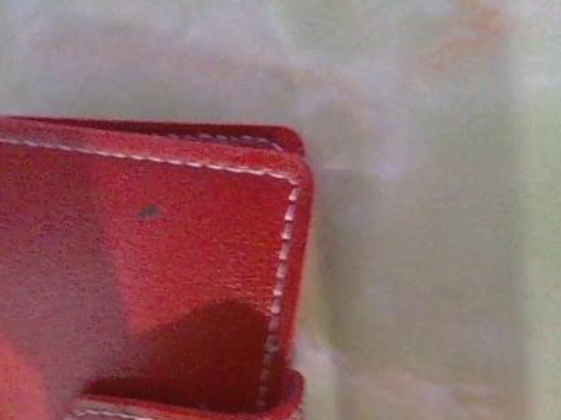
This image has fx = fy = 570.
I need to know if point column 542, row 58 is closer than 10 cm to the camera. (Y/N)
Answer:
Y.
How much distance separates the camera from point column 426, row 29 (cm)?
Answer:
9.0 cm or so.
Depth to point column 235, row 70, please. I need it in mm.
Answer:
The camera is 106 mm from point column 235, row 70.
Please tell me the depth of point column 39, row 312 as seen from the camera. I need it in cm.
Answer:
About 9.1 cm.
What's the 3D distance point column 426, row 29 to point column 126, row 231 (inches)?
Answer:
It comes to 2.2 in.
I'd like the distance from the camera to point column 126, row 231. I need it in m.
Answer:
It's roughly 0.085 m from the lens.
